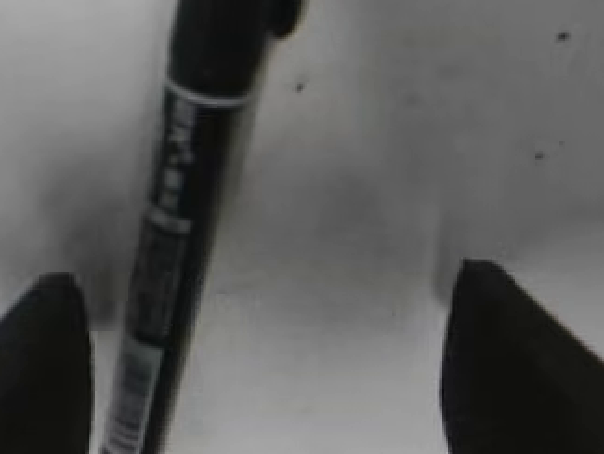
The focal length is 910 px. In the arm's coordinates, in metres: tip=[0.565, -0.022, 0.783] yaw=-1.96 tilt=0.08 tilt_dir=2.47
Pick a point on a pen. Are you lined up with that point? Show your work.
Pen: at (212, 164)
Spot straight below the gripper: (271, 292)
Gap right in the image ~ -0.007 m
Gap up in the image ~ 0.025 m
Image right, in the arm's axes = (cos(yaw), sin(yaw)) = (cos(-1.96), sin(-1.96)) = (-0.379, -0.925)
Image up, in the arm's axes = (-sin(yaw), cos(yaw)) = (0.925, -0.379)
Move = gap right * image right + gap up * image up = -0.007 * (-0.379, -0.925) + 0.025 * (0.925, -0.379) = (0.026, -0.003) m
Goal = tip + move = (0.565, -0.022) + (0.026, -0.003) = (0.591, -0.025) m
Distance to move = sqrt(0.026**2 + (-0.003)**2) = 0.026 m
Lined up (within 0.02 m)? 0.026 >= 0.02, so no
